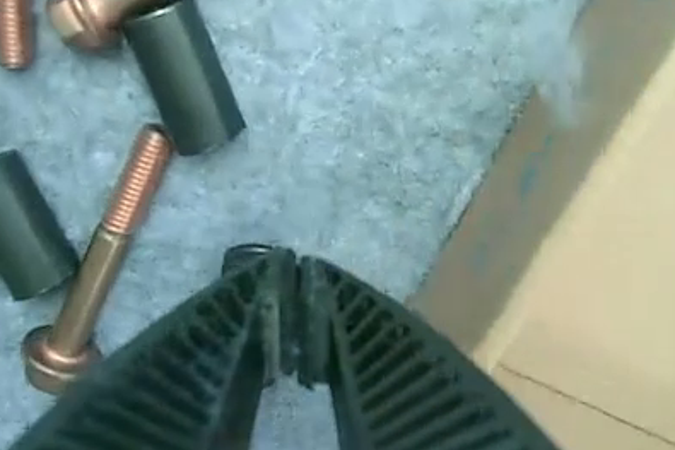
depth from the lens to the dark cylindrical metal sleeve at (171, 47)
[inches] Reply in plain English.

The camera is separated from the dark cylindrical metal sleeve at (171, 47) by 7 in.

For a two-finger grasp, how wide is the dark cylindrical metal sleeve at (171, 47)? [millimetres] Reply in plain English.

Width-wise, the dark cylindrical metal sleeve at (171, 47) comes in at 17 mm.

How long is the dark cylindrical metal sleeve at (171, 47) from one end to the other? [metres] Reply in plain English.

Physically, the dark cylindrical metal sleeve at (171, 47) is about 0.03 m in length.

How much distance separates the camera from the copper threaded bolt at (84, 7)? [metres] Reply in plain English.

The range from the camera to the copper threaded bolt at (84, 7) is 0.17 m.

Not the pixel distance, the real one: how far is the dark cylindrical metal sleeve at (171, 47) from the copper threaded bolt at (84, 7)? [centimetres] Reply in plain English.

Going straight from the dark cylindrical metal sleeve at (171, 47) to the copper threaded bolt at (84, 7) covers 2 cm.

